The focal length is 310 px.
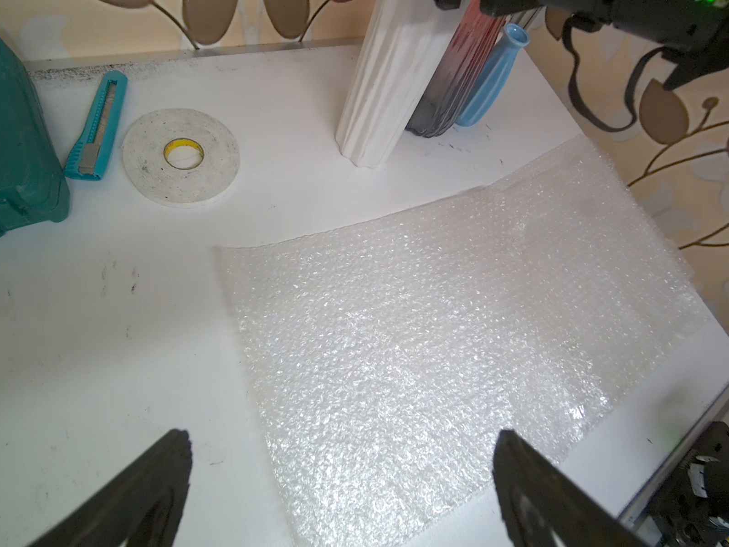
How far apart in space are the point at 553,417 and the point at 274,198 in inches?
16.34

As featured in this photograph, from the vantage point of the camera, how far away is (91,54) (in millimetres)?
355

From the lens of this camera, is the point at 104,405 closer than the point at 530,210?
Yes

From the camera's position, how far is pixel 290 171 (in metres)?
0.38

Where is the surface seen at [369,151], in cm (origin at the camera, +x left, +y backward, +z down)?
(-0.5, -39.7, -14.9)

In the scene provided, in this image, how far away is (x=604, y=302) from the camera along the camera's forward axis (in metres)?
0.48

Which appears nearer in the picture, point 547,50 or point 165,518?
point 165,518

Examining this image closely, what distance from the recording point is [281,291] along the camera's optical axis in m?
0.33

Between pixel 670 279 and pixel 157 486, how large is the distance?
0.73 meters

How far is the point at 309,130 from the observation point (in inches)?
16.25

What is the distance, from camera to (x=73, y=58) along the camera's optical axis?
1.130 ft

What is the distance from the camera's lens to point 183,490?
0.09 metres

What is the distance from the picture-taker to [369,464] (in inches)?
11.77

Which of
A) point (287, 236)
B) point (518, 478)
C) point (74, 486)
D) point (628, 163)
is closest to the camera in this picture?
point (518, 478)

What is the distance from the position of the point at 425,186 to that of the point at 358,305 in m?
0.20

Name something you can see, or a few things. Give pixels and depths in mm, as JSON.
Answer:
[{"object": "small blue vase", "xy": [490, 75], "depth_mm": 440}, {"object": "bubble wrap", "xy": [450, 331], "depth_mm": 377}]

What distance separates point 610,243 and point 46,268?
0.74 metres

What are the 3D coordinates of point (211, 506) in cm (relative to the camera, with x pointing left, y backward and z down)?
(13.0, -24.9, 18.4)
